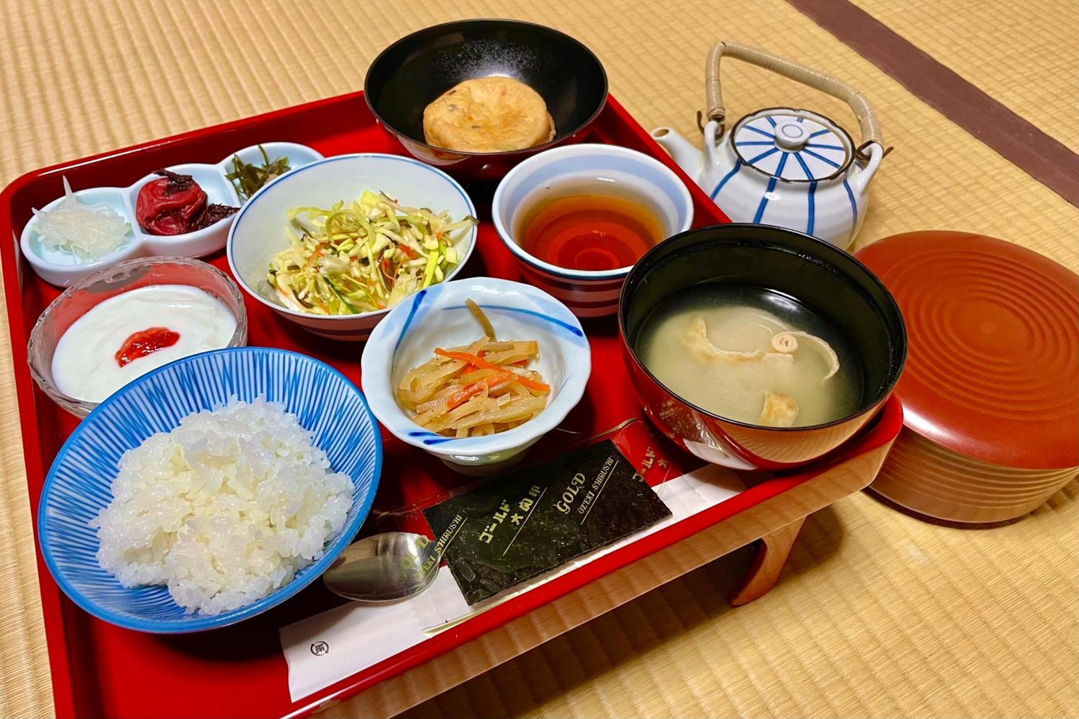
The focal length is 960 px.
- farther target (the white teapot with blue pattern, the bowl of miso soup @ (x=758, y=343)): The white teapot with blue pattern
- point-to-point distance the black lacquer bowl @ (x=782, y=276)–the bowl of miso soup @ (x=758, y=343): 3.2 centimeters
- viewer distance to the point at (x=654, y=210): 47.5 centimeters
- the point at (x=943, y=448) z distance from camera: 43.8 centimeters
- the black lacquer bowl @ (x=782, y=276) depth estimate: 42.3 centimeters
